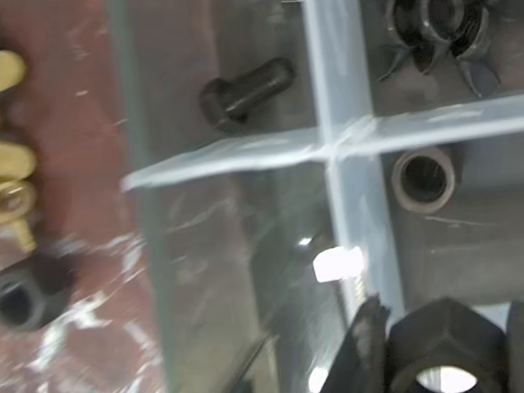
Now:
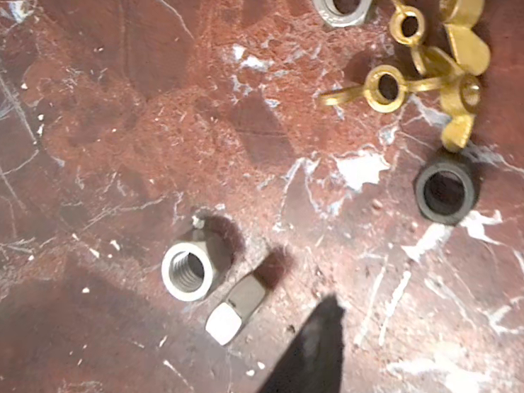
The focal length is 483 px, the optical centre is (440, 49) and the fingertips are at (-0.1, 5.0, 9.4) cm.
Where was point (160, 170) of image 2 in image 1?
out of view
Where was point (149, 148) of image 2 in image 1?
out of view
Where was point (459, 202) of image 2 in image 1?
[27, 309]
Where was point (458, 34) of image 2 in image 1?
out of view
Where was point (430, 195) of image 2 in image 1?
[1, 314]
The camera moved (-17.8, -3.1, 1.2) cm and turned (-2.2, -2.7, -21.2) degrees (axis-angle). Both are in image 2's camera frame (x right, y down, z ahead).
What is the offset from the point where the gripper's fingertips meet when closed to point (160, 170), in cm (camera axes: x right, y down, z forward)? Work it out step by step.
In image 1: out of view, so can't triangulate
Estimated depth ≈ 21.4 cm
Right of the camera ≈ -12.4 cm
Down from the camera ≈ 5.0 cm
From the fingertips = (right, down, depth) − fingertips = (-12.4, 5.0, 21.4) − (-0.1, 5.0, 9.4) = (-12.3, 0.0, 12.0) cm
Between the fingers? no
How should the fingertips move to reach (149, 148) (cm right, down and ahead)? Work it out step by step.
In image 1: out of view, so can't triangulate
Estimated depth ≈ 21.5 cm
Right of the camera ≈ -13.0 cm
Down from the camera ≈ 4.1 cm
From the fingertips = (right, down, depth) − fingertips = (-13.0, 4.1, 21.5) − (-0.1, 5.0, 9.4) = (-12.9, -0.9, 12.1) cm
Between the fingers? no
